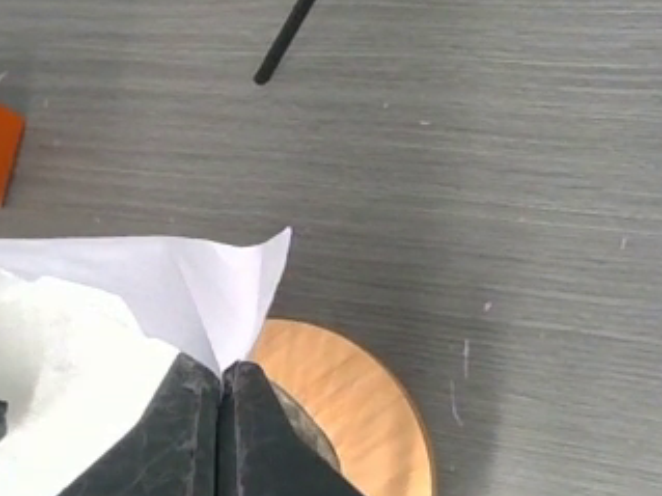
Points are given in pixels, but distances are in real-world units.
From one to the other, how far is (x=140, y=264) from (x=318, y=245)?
0.265m

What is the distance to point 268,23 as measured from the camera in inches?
18.28

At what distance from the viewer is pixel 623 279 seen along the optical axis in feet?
1.303

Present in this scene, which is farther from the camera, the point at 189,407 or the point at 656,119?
the point at 656,119

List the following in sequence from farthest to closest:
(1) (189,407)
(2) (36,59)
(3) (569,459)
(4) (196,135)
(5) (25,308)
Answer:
(2) (36,59) > (4) (196,135) > (3) (569,459) > (5) (25,308) > (1) (189,407)

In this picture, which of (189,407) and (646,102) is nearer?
(189,407)

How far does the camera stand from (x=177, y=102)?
472 millimetres

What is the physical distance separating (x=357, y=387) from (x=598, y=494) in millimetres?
131

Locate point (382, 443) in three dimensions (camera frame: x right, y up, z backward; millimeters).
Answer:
(17, -69, -318)

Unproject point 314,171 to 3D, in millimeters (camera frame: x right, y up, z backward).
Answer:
(-9, 38, -445)

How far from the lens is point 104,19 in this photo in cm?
49.4

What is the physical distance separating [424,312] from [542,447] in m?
0.078

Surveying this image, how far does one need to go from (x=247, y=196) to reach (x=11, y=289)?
10.95 inches

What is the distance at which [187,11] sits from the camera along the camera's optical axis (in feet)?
1.572

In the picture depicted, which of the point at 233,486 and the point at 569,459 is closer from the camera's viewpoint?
the point at 233,486

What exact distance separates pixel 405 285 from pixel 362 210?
42 mm

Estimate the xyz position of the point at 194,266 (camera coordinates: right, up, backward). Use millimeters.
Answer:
(-27, -4, -177)

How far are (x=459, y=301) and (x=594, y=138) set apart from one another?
0.093 meters

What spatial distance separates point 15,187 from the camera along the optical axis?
495 millimetres

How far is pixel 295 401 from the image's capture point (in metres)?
0.327

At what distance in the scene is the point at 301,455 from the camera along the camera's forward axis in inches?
3.86

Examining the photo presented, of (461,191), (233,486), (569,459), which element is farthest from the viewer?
(461,191)

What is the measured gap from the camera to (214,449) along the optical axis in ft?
0.334
